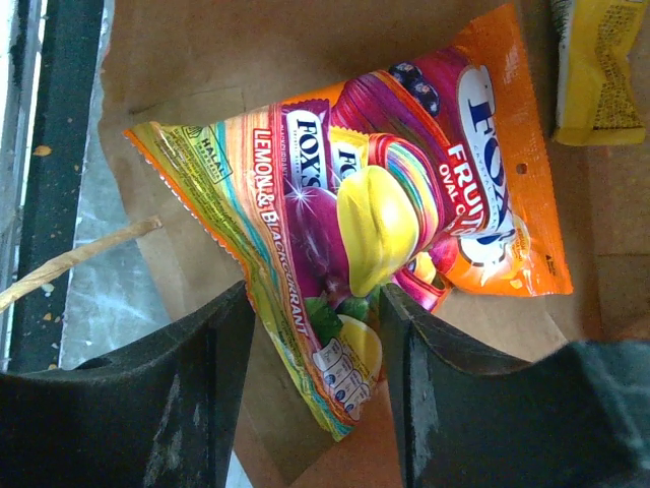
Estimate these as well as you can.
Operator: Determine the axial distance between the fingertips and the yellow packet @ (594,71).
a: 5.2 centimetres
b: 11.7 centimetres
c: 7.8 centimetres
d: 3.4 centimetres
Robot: b
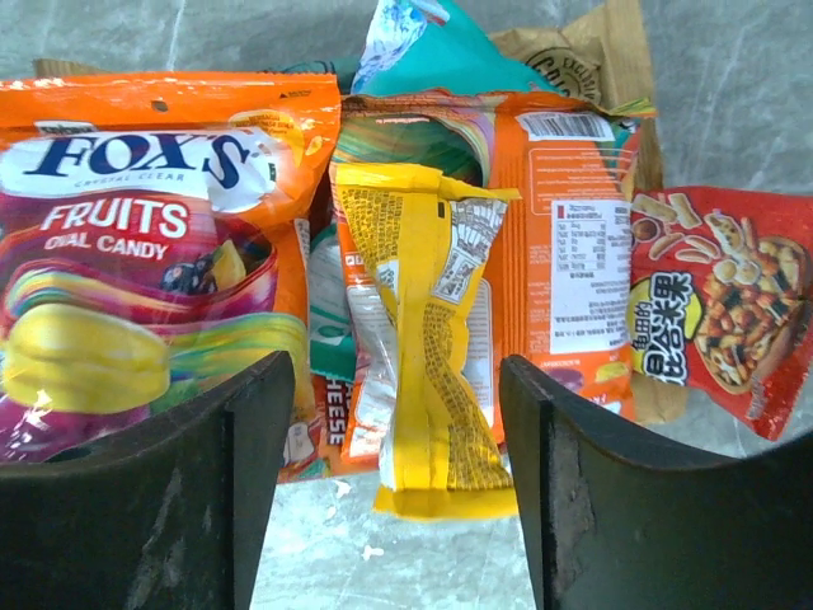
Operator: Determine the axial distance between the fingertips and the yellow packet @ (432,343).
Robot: 1.3 centimetres.
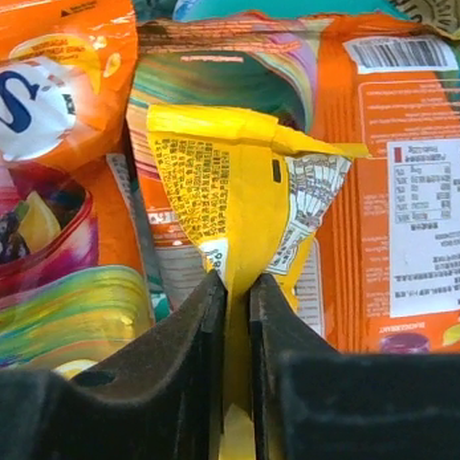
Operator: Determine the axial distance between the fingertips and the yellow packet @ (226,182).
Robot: 1.5 centimetres.
